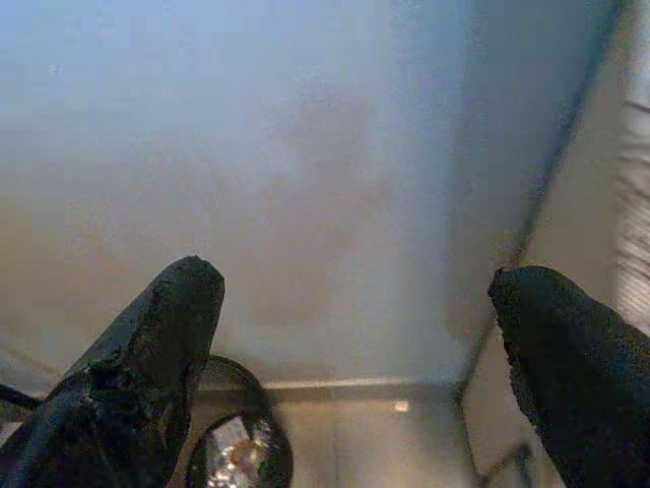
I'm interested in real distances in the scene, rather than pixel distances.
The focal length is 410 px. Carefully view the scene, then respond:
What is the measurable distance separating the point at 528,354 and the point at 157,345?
0.073m

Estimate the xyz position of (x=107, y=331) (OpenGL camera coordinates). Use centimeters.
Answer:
(-3.7, -1.5, -7.0)

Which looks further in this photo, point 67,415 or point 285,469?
point 285,469

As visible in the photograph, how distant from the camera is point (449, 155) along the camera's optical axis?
0.967 ft

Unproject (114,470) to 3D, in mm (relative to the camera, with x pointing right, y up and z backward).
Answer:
(-30, -33, -60)

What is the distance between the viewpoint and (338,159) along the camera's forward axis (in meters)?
0.300

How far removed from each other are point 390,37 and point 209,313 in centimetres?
19.5

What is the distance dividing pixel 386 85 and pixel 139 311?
0.219 meters

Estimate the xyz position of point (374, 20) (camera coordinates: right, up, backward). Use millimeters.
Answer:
(27, 117, -218)

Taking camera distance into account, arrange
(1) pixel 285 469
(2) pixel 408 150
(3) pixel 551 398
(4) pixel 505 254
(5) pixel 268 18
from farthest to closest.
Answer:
(1) pixel 285 469 → (4) pixel 505 254 → (2) pixel 408 150 → (5) pixel 268 18 → (3) pixel 551 398

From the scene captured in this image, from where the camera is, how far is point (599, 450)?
0.065m

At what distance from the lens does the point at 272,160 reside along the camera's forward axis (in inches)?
11.86

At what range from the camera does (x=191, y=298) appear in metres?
0.086

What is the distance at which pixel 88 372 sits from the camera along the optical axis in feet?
0.203

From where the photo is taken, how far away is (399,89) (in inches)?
9.96

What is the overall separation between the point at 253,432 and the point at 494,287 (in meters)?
0.741

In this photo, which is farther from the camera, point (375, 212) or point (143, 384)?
point (375, 212)

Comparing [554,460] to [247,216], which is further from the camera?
[247,216]

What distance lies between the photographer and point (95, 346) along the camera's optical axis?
0.067 metres

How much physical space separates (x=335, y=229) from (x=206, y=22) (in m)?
0.194

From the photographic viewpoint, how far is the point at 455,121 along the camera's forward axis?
27.1 centimetres

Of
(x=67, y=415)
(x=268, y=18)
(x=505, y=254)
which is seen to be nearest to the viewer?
(x=67, y=415)

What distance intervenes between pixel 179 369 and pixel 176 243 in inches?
12.74
